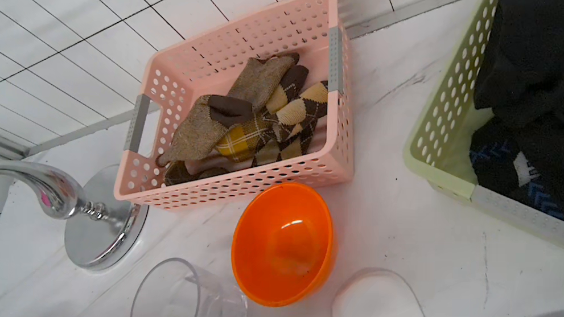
<question>What does the orange bowl measure across in inches?</question>
<answer>about 4.2in</answer>
<question>Which one is closer to the lens, the pink basket or the orange bowl, in this image?</question>
<answer>the orange bowl</answer>
<question>Any idea how far the pink basket at (196, 69) is from the orange bowl at (283, 239) in inches?</question>
<answer>about 11.7in</answer>
